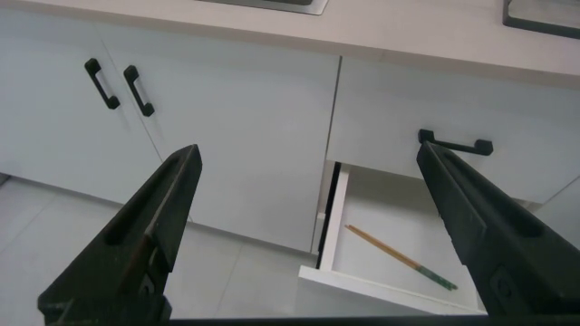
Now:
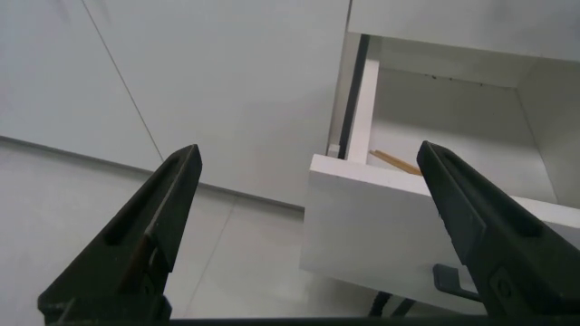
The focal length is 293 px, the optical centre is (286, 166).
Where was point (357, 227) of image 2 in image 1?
[328, 300]
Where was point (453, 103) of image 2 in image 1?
[408, 182]
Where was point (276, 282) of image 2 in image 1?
[277, 307]
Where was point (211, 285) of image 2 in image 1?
[227, 310]
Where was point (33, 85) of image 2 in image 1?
[94, 166]
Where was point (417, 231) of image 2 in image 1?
[360, 305]
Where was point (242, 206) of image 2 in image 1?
[249, 244]
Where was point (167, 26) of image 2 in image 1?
[205, 151]
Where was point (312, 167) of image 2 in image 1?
[300, 277]
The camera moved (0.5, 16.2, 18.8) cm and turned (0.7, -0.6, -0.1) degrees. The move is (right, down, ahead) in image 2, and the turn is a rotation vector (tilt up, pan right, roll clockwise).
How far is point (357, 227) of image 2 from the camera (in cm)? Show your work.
Match in image 1: (328, 300)
Lens distortion: small
Corrected for the turn = (328, 300) rotated by (-0.7, 0.6, 0.1) degrees = (331, 305)
Disparity in y = 305 - 227 = 78 px
Pixels from centre = 305 - 166 = 139 px
Depth = (focal length * move down - pixels from centre * move ahead) / disparity = (293 * 16.2 - 139 * 18.8) / 78 = (4746.6 - 2613.2) / 78 = 2133.4 / 78 = 27.4 cm
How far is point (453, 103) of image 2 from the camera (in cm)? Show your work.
Match in image 1: (408, 182)
Lens distortion: small
Corrected for the turn = (408, 182) rotated by (-0.7, 0.6, 0.1) degrees = (412, 186)
Disparity in y = 186 - 103 = 83 px
Pixels from centre = 186 - 166 = 20 px
Depth = (focal length * move down - pixels from centre * move ahead) / disparity = (293 * 16.2 - 20 * 18.8) / 83 = (4746.6 - 376) / 83 = 4370.6 / 83 = 52.7 cm
